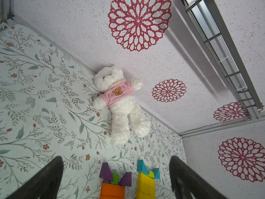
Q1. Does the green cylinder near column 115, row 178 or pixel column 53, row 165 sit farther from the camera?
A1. the green cylinder near column 115, row 178

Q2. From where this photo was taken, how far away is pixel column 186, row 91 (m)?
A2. 0.622 metres

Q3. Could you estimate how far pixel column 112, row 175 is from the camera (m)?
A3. 0.367 metres

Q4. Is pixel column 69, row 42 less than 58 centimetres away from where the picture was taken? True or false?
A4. true

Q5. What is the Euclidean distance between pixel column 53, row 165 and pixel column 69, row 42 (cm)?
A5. 50.6 centimetres

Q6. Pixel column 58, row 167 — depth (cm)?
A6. 6.9 centimetres

